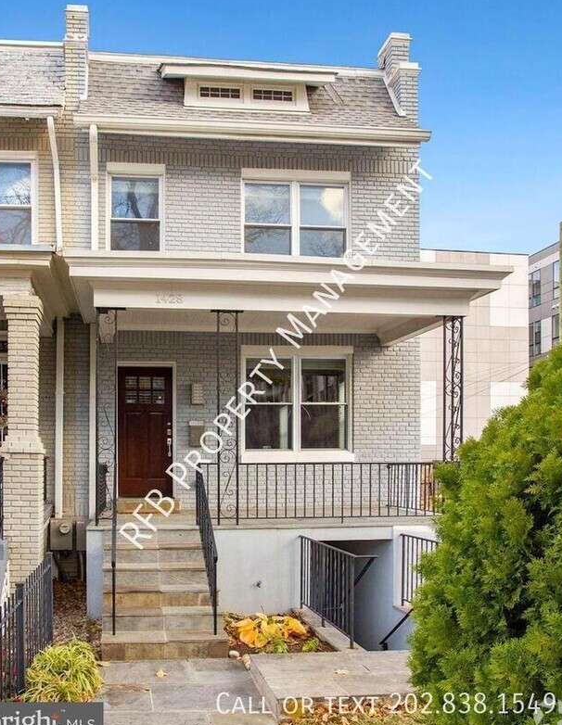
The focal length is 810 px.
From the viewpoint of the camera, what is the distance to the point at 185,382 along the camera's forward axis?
44.1ft

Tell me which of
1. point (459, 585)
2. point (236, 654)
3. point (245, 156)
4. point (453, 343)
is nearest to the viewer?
point (459, 585)

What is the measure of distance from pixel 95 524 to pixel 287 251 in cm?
566

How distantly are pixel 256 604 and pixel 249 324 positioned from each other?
4.52 metres

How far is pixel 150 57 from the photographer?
14470 mm

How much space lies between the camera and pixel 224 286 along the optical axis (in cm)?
1083

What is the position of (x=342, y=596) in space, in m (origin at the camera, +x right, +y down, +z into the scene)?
(0.74, 2.82, 9.76)

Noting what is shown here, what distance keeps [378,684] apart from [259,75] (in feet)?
34.0

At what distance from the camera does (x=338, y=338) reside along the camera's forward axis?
14.0 m

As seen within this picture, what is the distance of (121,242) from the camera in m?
13.4

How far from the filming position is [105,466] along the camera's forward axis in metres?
11.8

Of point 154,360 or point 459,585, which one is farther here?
point 154,360

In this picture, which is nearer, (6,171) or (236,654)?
(236,654)

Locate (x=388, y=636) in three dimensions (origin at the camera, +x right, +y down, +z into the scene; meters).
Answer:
(1.39, 3.56, 10.54)

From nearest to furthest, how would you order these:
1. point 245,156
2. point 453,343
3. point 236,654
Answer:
point 236,654
point 453,343
point 245,156

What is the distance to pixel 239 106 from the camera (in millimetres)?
13962

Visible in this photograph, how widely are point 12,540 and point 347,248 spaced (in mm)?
7254

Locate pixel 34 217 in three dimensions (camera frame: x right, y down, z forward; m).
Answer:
(-4.02, -2.37, 13.14)

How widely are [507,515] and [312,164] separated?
11628 mm

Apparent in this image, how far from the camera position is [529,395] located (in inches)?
133

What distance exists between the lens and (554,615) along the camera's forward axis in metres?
2.72

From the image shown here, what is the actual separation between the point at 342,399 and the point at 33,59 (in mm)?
7989

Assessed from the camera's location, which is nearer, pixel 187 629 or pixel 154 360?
pixel 187 629
